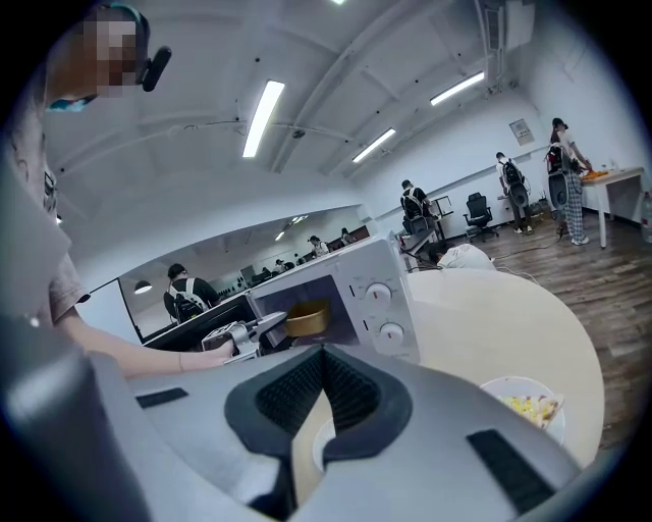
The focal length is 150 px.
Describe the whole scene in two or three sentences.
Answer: A gripper with dark, textured pads is in front of an open white microwave on a pale round table, and a brown container sits inside the microwave. A person on the left reaches toward the microwave with a gripping device, and a plate of food is on the right. Behind them is a white room with a wood-look floor, where several people wearing backpack-like gear stand near tables and a black office chair.
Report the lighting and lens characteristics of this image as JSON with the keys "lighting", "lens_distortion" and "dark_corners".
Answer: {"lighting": "bright ceiling strip lights", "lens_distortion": "strong fisheye", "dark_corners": true}
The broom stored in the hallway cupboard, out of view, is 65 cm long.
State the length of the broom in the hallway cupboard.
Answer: 65 cm
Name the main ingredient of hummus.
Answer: Chickpeas
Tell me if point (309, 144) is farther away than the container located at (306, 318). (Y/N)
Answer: Y
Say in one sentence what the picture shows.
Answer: A wide-angle view from a gripper shows an open microwave on a round table, with a person reaching toward it and others working in the room behind.
